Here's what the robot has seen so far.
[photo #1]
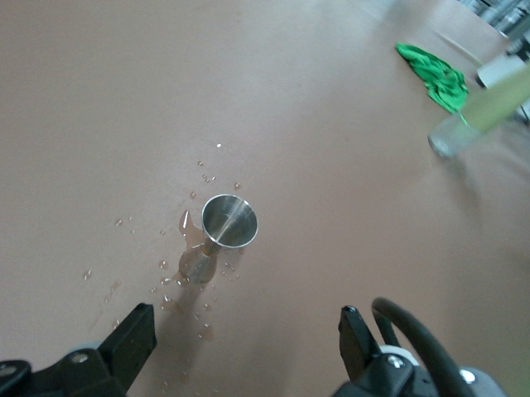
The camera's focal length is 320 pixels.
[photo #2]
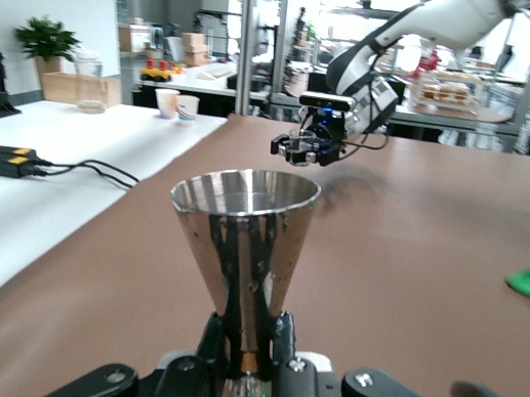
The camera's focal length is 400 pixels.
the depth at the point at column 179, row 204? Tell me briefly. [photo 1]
Approximately 37.9cm.
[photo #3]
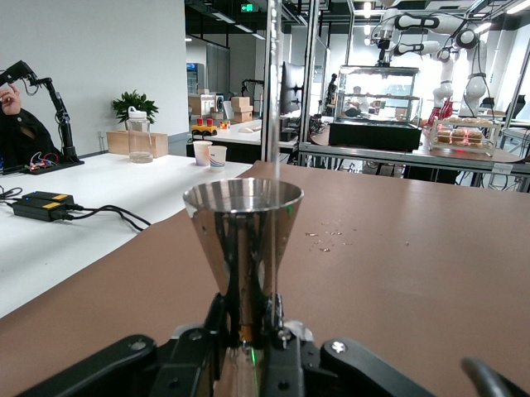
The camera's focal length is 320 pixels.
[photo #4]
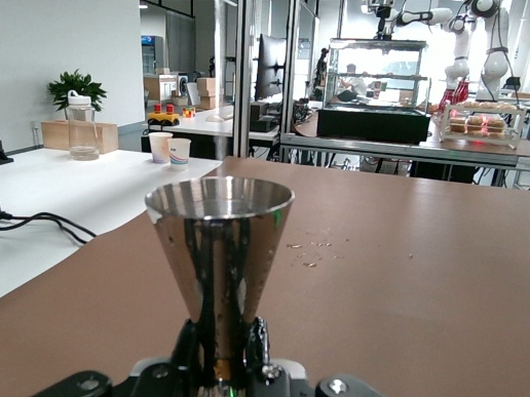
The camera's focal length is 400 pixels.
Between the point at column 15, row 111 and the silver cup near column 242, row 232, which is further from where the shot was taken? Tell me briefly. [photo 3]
The point at column 15, row 111.
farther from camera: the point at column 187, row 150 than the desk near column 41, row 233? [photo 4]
Yes.
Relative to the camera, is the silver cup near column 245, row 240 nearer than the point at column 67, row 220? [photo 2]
Yes.
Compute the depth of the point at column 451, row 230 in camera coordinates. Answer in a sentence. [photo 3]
The camera is 73.4cm from the point at column 451, row 230.
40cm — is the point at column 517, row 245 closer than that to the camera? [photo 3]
No.
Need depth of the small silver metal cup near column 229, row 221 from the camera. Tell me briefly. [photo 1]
27.6cm or so.
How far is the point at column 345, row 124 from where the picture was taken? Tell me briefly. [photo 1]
Estimated at 59.7cm.
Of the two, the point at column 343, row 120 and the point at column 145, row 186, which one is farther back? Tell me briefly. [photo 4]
The point at column 343, row 120.
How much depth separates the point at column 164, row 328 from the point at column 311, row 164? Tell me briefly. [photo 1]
19.8cm.
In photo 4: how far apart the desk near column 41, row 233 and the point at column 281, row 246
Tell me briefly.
Roughly 43.4cm in a straight line.
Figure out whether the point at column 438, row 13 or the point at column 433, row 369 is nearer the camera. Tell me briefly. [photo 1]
Going with the point at column 433, row 369.
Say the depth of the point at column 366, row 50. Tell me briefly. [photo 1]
Around 79.8cm.
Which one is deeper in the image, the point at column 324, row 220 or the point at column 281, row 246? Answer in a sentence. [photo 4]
The point at column 324, row 220 is the farther one.
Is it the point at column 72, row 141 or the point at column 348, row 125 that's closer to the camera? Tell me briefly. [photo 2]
The point at column 348, row 125, it seems.
